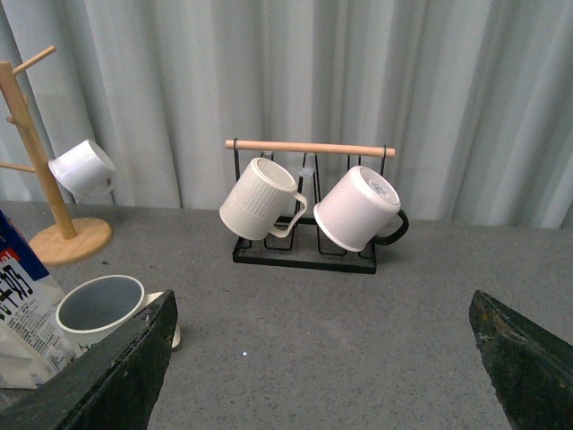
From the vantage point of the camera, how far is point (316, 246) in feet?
1.965

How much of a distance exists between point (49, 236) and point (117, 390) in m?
0.663

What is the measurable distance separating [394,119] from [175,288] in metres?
0.460

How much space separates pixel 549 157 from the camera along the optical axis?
62.5cm

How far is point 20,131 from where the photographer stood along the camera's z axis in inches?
19.54

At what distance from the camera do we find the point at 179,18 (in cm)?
54.4

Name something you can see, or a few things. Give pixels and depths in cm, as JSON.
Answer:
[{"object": "cup", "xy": [98, 309], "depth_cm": 38.6}]

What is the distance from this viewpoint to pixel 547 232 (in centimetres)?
65.1

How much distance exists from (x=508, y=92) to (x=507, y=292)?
0.329 metres

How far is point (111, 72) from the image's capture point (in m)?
0.570

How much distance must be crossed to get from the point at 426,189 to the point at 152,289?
0.509 m

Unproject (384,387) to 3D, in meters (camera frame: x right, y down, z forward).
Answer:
(0.105, 0.180, 0.380)

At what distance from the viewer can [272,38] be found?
0.573m

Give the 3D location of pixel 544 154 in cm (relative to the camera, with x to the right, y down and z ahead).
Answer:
(45.6, -11.5, 62.5)

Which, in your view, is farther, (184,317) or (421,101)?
(421,101)

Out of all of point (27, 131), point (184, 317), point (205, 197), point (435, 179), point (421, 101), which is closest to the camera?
point (184, 317)

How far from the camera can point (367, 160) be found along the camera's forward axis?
546mm

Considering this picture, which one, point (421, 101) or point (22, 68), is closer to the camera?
point (22, 68)
